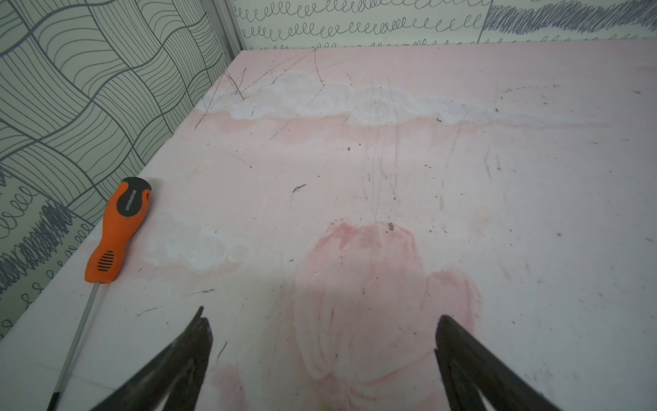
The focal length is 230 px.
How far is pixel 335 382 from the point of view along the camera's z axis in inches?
4.86

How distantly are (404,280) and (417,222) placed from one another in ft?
0.140

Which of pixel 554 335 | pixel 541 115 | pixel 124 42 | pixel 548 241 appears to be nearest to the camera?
pixel 554 335

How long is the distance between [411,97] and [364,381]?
0.250m

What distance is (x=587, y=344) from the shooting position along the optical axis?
0.119 m

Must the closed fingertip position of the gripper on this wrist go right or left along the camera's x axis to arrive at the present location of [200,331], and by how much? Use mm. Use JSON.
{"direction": "left", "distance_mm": 47}

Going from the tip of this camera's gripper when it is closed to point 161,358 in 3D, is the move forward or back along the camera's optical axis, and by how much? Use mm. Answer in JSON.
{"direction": "back", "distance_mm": 24}

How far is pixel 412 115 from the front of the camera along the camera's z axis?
239mm

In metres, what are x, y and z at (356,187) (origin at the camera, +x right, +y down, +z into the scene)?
(0.028, -0.010, 0.195)

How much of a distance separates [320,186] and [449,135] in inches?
5.13

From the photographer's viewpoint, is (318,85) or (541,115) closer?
(541,115)

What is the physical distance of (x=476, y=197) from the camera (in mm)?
176

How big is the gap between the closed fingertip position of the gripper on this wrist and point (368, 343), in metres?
0.052

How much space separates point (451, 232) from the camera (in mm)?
163

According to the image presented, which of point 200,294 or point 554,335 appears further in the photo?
point 200,294

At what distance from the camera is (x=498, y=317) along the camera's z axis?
130 mm

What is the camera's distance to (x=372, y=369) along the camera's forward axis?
0.410 feet

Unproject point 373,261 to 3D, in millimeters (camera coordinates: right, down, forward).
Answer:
(34, 39, 158)

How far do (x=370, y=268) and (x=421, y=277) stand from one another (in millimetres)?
32

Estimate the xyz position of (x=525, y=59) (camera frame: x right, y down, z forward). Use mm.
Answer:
(238, -155, 272)

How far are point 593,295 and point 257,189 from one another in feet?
0.769

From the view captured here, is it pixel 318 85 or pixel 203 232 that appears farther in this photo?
pixel 318 85

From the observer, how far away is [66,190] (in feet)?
0.722

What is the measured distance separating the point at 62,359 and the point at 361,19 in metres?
0.462

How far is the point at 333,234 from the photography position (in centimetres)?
17.4

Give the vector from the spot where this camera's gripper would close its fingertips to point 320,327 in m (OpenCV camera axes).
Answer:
(-0.002, 0.022, 0.044)

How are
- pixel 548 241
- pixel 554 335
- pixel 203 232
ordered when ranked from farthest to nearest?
pixel 203 232, pixel 548 241, pixel 554 335
